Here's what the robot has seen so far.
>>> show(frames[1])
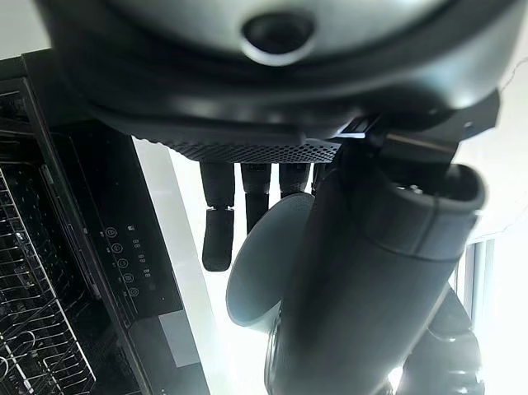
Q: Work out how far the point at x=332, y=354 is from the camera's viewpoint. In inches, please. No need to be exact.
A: 3 in from the camera.
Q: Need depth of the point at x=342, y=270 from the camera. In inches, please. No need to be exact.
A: Approximately 3 in.
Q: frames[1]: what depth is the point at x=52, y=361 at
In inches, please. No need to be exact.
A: Estimated at 15 in.
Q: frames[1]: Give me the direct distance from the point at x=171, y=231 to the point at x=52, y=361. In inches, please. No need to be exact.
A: That's roughly 12 in.
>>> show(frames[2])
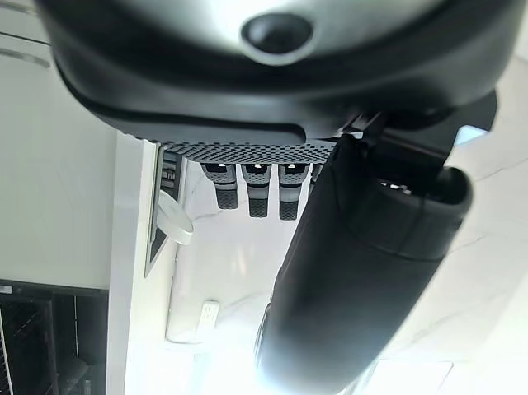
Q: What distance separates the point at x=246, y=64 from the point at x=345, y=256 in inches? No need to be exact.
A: About 2 in.
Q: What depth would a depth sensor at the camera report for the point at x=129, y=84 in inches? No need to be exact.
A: Close to 2 in.
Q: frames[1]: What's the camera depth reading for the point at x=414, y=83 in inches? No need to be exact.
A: The camera is 2 in from the point at x=414, y=83.
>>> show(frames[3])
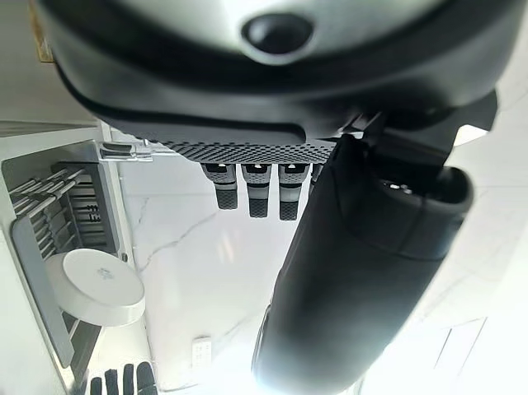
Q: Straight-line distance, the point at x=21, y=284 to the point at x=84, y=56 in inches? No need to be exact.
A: Around 11 in.
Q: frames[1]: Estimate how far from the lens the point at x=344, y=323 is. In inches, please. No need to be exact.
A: Depth: 3 in.
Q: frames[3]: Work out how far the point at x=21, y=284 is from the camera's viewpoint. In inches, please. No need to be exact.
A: It's roughly 9 in from the lens.
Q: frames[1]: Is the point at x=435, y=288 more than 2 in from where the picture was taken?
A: yes
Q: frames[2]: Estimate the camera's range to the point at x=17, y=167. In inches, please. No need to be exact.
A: The camera is 16 in from the point at x=17, y=167.
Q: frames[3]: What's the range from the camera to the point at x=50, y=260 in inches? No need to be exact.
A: Estimated at 16 in.
